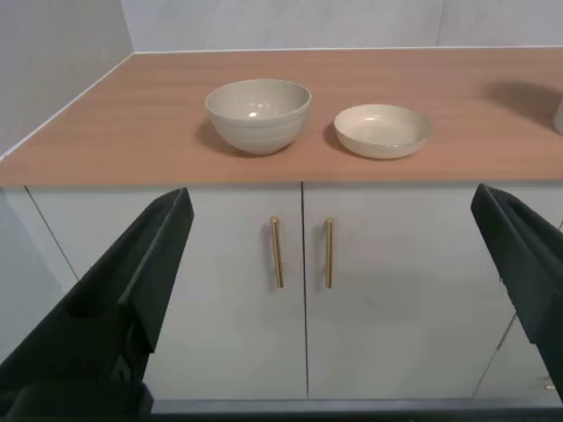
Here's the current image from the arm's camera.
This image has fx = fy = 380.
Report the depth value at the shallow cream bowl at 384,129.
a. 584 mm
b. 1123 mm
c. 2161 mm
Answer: a
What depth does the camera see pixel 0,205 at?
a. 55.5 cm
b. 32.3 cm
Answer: a
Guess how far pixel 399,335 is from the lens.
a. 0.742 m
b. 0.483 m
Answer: a
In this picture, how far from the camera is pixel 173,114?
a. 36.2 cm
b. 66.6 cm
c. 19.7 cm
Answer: b
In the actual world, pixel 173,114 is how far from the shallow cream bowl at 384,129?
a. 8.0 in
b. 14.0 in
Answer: b
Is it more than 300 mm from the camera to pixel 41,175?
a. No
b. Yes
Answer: b
